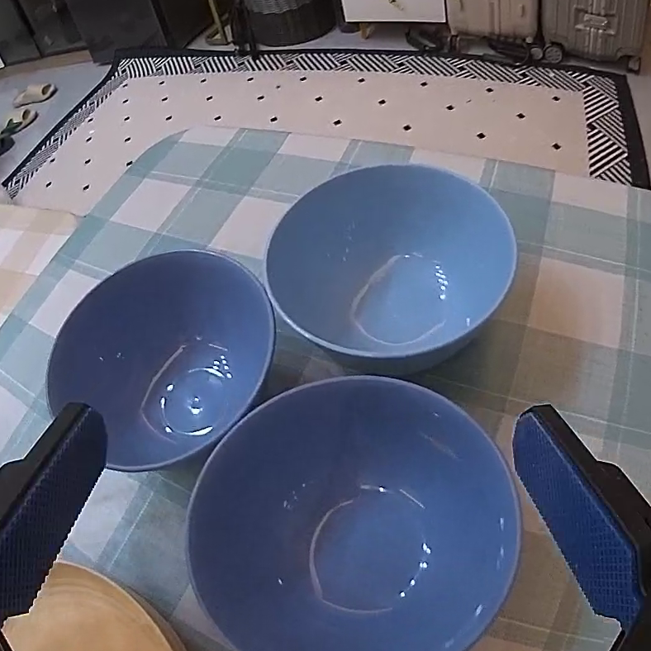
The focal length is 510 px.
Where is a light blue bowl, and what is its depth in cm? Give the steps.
Pixel: (390, 263)
Edges: (329, 350), (451, 173)
Size in pixels = sqrt((451 - 329)^2 + (350 - 173)^2) = 215 px
Actual size ≈ 17.4 cm
Distance = focal length * actual size / size in pixels = 510 * 17.4 / 215 = 41.3 cm
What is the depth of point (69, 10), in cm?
208.5
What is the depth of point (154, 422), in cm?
39.1
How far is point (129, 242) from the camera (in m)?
0.566
